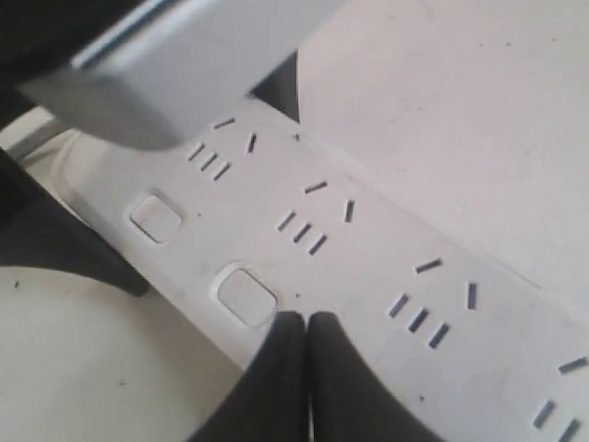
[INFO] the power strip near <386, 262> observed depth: 135 millimeters
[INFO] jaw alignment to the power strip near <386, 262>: 23 millimeters to the right / 14 millimeters up
